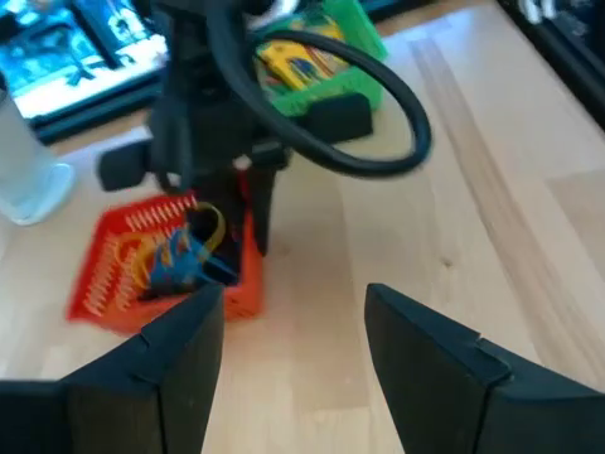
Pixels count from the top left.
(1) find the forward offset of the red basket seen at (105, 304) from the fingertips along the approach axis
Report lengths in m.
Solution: 0.196 m
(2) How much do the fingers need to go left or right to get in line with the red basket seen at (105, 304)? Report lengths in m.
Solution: left: 0.134 m
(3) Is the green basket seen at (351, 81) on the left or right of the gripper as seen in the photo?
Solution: right
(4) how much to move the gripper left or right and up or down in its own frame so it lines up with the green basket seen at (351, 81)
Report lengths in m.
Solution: right: 0.074 m; up: 0.057 m
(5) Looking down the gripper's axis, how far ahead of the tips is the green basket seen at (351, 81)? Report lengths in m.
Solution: 0.291 m
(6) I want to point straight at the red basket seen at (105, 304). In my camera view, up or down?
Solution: down
